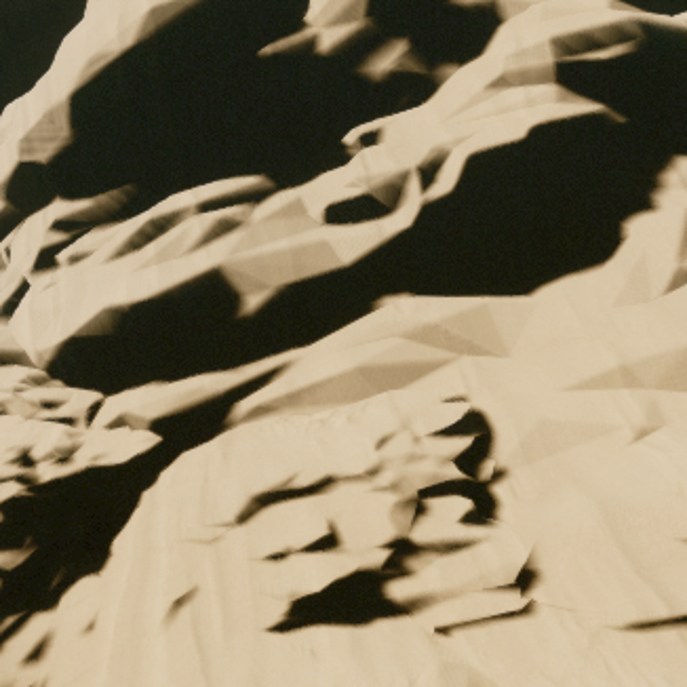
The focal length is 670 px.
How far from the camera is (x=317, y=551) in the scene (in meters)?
10.0

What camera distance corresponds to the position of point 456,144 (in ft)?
43.8

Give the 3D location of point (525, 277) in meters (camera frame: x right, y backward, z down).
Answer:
(3.39, -14.04, -1.32)

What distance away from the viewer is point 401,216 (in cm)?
1336

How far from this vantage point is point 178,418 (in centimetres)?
1257

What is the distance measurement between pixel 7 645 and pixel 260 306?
728 centimetres

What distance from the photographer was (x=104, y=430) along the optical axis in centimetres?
1249

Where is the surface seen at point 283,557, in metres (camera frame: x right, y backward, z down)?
(-0.94, -9.85, 3.09)

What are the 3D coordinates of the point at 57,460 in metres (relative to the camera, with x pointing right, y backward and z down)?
(-5.17, -11.47, 2.11)

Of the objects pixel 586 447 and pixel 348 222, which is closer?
pixel 586 447

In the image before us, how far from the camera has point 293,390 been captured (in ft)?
41.3

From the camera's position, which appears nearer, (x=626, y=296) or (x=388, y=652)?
(x=388, y=652)

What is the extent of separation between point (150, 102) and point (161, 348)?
5585 millimetres

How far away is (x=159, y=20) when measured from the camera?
1395 cm

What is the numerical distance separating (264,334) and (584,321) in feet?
18.9

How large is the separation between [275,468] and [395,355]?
3.34 meters

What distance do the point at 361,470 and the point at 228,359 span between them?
156 inches

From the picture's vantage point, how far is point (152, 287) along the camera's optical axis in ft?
41.9

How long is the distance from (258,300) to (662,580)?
7768 millimetres

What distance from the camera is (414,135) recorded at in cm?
1392

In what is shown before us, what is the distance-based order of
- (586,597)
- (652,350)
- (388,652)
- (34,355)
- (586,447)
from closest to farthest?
(388,652) → (586,597) → (586,447) → (652,350) → (34,355)

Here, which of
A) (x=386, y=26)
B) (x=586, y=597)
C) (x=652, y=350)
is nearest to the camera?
(x=586, y=597)

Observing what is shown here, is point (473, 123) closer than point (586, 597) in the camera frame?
No
